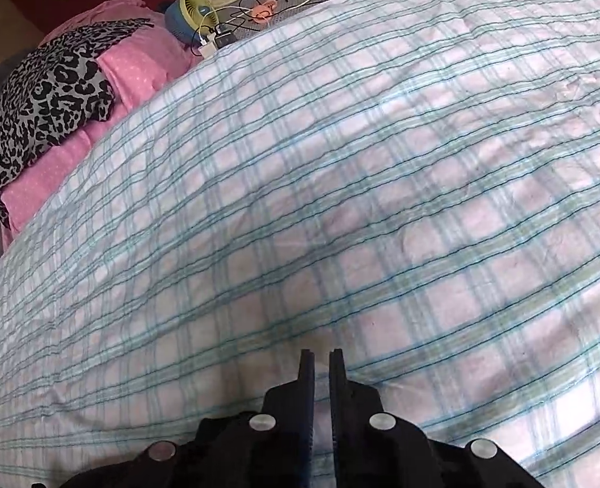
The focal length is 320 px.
Next: the spot at pixel column 248, row 107 or the spot at pixel column 520, row 302, which is closer to the camera?
Answer:
The spot at pixel column 520, row 302
nearer the camera? the spot at pixel column 486, row 196 or the spot at pixel column 71, row 92
Answer:
The spot at pixel column 486, row 196
The spot at pixel column 81, row 93 or the spot at pixel column 352, row 218: which one is nearer the camera?
Answer:
The spot at pixel column 352, row 218
How far does the camera sit from the spot at pixel column 552, row 96 (meters)?
Answer:
About 0.16 m
